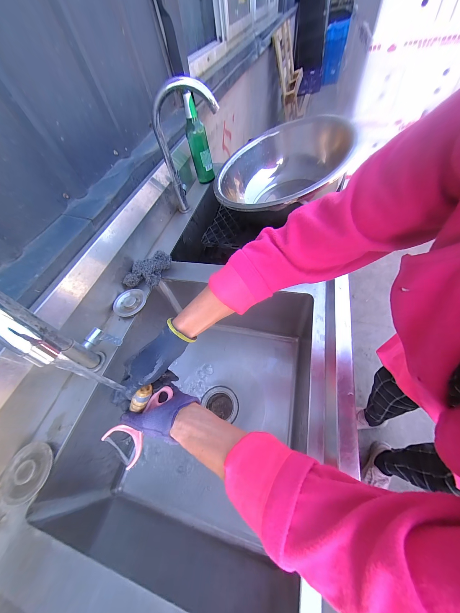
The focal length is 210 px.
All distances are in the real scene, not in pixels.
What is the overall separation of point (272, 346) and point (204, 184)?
670mm

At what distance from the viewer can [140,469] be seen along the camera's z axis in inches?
20.52

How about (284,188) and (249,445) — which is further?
(284,188)

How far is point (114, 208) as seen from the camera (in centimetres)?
53.5

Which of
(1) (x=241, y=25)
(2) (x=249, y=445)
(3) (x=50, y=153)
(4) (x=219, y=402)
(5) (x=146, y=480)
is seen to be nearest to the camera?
(2) (x=249, y=445)

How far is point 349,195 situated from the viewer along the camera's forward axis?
209mm

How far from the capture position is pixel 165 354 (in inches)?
11.92

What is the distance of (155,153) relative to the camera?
2.112 ft

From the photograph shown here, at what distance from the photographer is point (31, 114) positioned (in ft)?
1.330

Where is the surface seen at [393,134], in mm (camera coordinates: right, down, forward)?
(1007, -1060, 1285)

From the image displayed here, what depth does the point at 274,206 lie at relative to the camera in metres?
0.448

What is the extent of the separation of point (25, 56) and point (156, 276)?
446mm

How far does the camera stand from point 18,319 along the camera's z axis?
29.9cm

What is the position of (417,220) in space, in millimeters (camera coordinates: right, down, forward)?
(171, -79, 190)

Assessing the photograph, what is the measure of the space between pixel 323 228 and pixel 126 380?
33.4 centimetres

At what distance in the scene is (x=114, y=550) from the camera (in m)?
0.320

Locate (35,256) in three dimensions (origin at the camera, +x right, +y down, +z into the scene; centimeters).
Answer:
(-39.5, -10.2, 42.4)

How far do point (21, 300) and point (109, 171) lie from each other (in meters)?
0.418

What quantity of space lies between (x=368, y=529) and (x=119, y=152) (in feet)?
2.844

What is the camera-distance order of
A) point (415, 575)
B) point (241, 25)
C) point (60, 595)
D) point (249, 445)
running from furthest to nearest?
point (241, 25) > point (60, 595) > point (249, 445) > point (415, 575)

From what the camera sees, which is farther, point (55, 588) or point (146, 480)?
point (146, 480)

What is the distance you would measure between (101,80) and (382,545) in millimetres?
926

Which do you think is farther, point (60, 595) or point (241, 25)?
point (241, 25)
